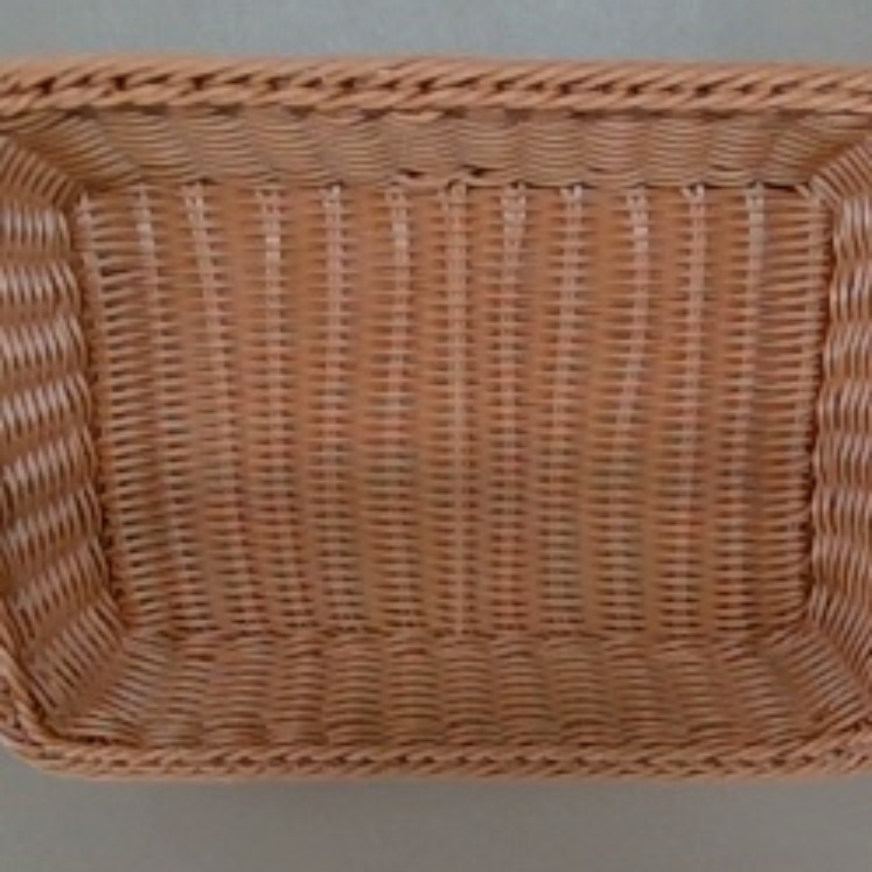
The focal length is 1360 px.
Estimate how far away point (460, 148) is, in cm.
45.6
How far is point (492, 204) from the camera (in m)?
0.49
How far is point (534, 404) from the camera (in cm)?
51.0
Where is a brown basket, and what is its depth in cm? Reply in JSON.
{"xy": [446, 418], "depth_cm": 51.1}
